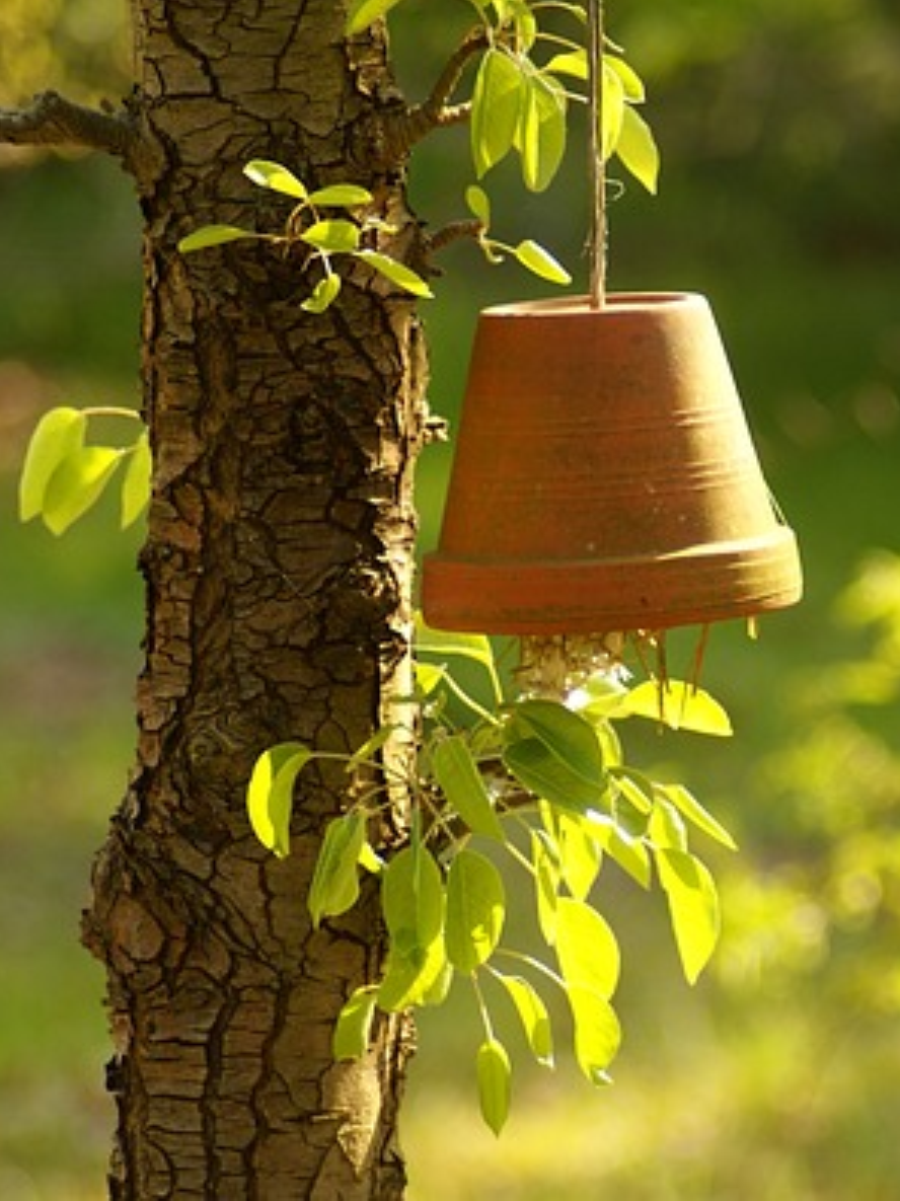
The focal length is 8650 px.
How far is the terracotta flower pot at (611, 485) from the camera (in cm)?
291.6
